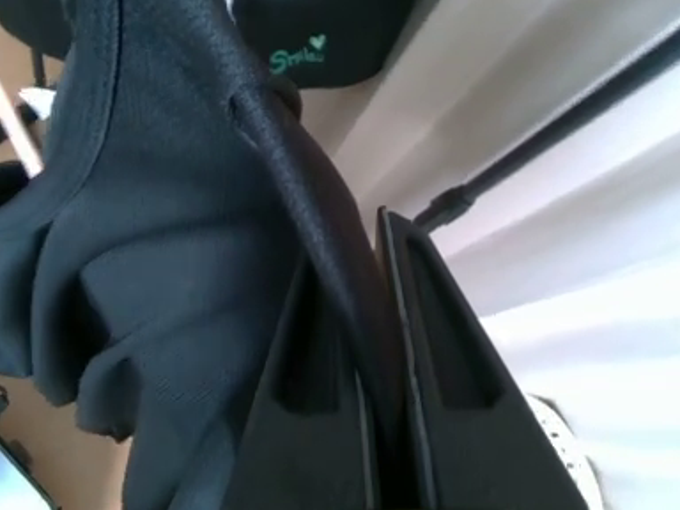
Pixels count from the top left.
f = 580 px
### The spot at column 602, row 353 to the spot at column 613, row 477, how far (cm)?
42.6

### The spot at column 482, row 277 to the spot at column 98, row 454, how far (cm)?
82.9

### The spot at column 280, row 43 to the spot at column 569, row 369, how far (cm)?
74.9

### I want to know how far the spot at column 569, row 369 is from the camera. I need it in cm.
104.2

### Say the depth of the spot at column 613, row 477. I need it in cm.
120.4

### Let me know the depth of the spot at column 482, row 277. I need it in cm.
107.5

